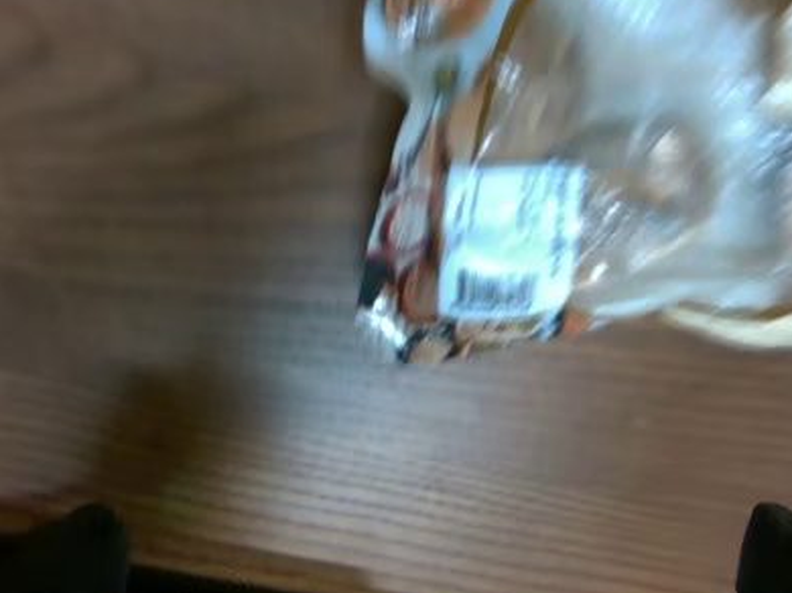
Prompt: Please state where the packet is relative to the camera as three numbers (x, y, z) in millimetres, using axes x right, y down, z forward.
Response: (74, -59, 182)

Prompt: Please report the offset of the white sticker from the fingertips as a signed x, y, z triple in millimetres along the camera axes x right, y down, z forward.
Response: (27, -58, 94)

